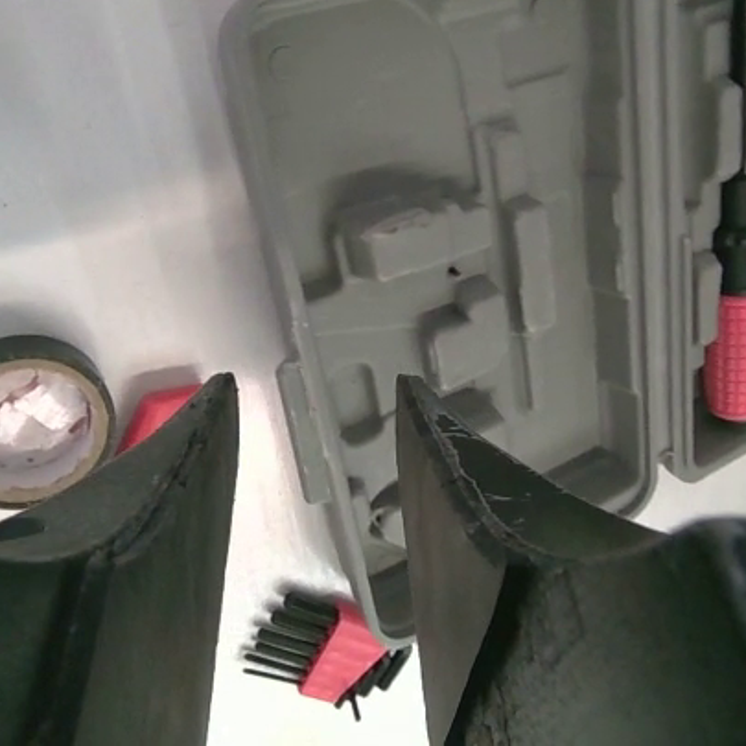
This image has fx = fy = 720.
Trimming one side off the image so that the grey tool case located at x=487, y=128 stays in, which side goes, the right or left?
1. right
2. left
2

Pushing the grey tool case located at x=487, y=128 from its right side in the image, would it travel toward the edge or the middle of the photo?
1. the middle
2. the edge
1

